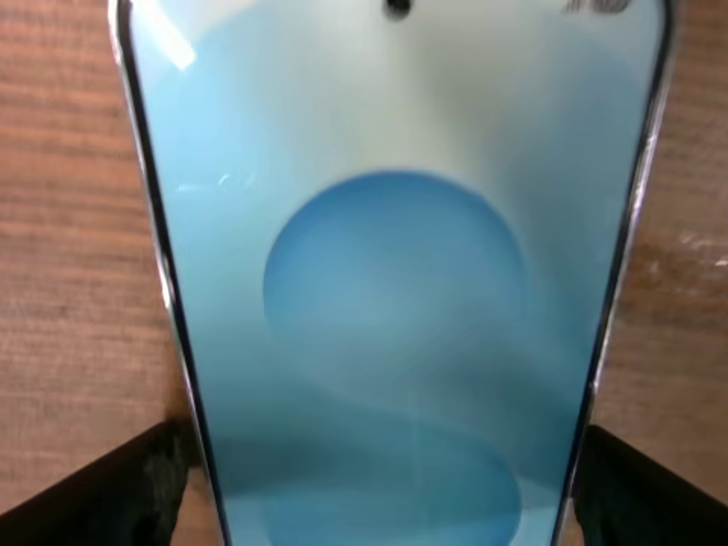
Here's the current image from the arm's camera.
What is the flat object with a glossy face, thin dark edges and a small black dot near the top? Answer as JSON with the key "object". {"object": "phone"}
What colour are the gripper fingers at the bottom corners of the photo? Black
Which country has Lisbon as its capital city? Portugal
Estimate how far from the lens the spot at pixel (390, 147) is. Tell me briefly. The depth of the spot at pixel (390, 147) is 7.2 cm.
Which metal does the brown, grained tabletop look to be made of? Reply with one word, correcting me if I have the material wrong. Wood
How far are the phone at pixel (385, 305) and the spot at pixel (184, 334) from each other? Answer in a sentence. The distance from the phone at pixel (385, 305) to the spot at pixel (184, 334) is 3.5 cm.
Find the depth of the phone at pixel (385, 305). Answer in a sentence. The camera depth at the phone at pixel (385, 305) is 8.2 cm.
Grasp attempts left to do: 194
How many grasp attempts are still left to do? There are 194 grasp attempts left to do.
